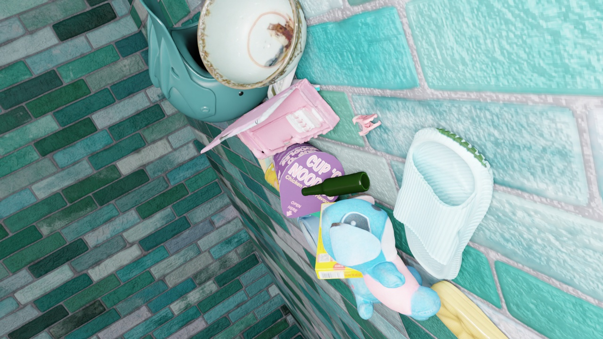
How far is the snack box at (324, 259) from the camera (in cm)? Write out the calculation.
Endpoints: (321, 203), (349, 278)
Real size ≈ 13.3 cm
Apparent size = √((349 − 321)² + (278 − 203)²) = 80 px
Focal length ≈ 430 px
Depth = focal length × real size ÷ apparent size = 430 × 13.3 ÷ 80 = 71.5 cm
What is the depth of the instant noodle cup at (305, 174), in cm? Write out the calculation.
Endpoints: (305, 142), (305, 215)
Real size ≈ 13.8 cm
Apparent size = 215 − 142 = 73 px
Depth = focal length × real size ÷ apparent size = 430 × 13.8 ÷ 73 = 81.3 cm
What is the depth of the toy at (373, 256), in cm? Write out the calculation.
Endpoints: (343, 199), (419, 320)
Real size ≈ 20.4 cm
Apparent size = √((419 − 343)² + (320 − 199)²) = 143 px
Depth = focal length × real size ÷ apparent size = 430 × 20.4 ÷ 143 = 61.3 cm
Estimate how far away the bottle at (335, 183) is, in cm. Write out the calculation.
Endpoints: (301, 193), (369, 180)
Real size ≈ 11.4 cm
Apparent size = √((369 − 301)² + (193 − 180)²) = 69 px
Depth = focal length × real size ÷ apparent size = 430 × 11.4 ÷ 69 = 71.0 cm
